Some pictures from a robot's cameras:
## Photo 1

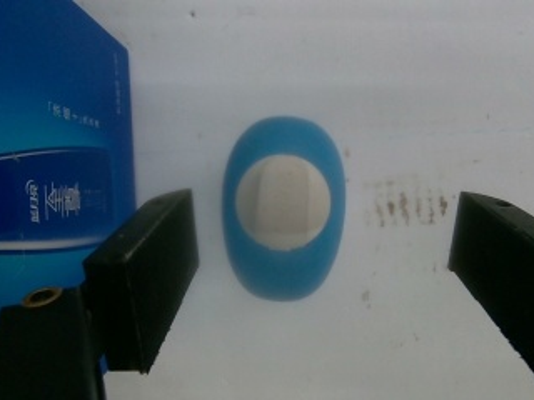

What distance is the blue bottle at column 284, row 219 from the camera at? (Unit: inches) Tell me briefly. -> The depth is 4.6 inches.
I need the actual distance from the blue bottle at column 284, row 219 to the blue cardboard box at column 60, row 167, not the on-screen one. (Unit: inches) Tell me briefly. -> About 6.2 inches.
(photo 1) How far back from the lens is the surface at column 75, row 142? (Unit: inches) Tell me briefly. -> Approximately 9.0 inches.
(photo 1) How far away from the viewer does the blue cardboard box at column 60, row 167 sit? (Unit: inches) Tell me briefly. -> 8.4 inches.
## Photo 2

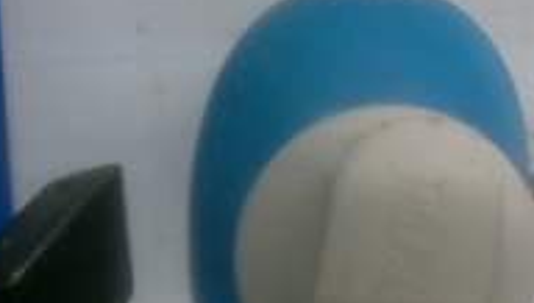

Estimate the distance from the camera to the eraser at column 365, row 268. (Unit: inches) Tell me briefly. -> It's about 2.2 inches away.
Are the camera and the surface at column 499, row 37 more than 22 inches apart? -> no
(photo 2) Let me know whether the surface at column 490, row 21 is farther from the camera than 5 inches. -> yes
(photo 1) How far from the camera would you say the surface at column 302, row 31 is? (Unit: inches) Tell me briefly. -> Roughly 11.9 inches from the viewpoint.
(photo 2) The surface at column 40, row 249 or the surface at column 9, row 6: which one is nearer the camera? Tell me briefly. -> Going with the surface at column 40, row 249.
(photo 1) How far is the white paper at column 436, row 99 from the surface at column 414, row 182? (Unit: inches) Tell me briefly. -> Just about 2.9 inches.
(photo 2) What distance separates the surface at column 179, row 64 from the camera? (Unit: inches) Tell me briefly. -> It's 9.8 inches away.
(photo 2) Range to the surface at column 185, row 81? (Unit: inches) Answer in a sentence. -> The camera is 9.8 inches from the surface at column 185, row 81.
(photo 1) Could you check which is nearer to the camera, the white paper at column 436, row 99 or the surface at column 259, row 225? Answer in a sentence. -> It looks like the surface at column 259, row 225 is nearer.
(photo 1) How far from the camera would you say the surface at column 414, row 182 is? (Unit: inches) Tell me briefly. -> Depth: 12.0 inches.
